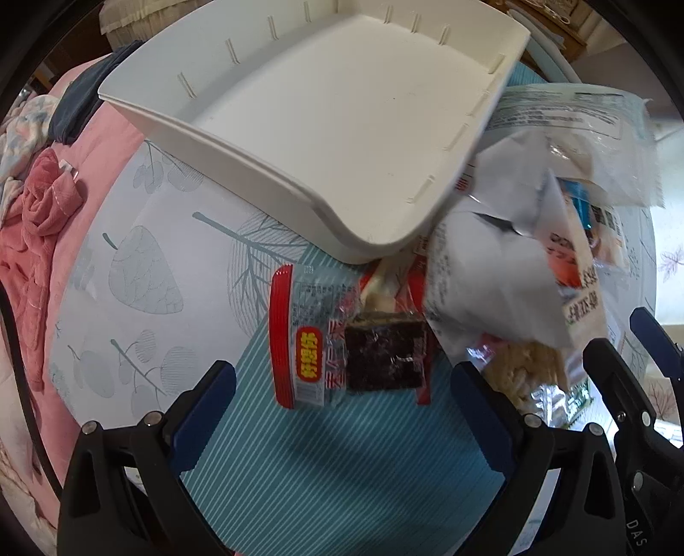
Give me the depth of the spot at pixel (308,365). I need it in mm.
128 millimetres
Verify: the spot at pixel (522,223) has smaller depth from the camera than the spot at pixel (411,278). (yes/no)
yes
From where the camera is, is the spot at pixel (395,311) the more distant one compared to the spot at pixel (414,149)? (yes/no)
no
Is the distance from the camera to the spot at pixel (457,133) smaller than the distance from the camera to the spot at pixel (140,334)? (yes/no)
no
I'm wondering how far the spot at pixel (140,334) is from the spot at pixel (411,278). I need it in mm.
184 millimetres
